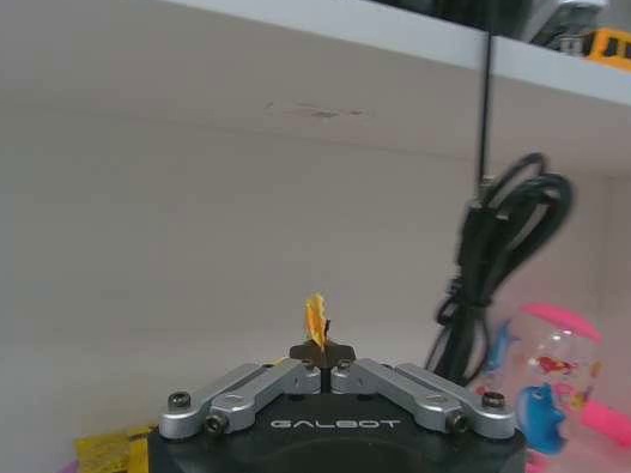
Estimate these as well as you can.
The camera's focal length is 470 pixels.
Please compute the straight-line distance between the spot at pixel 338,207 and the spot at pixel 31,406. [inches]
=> 12.3 inches.
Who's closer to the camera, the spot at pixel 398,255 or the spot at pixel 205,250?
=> The spot at pixel 205,250.
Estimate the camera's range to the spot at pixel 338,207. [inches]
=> 18.0 inches.
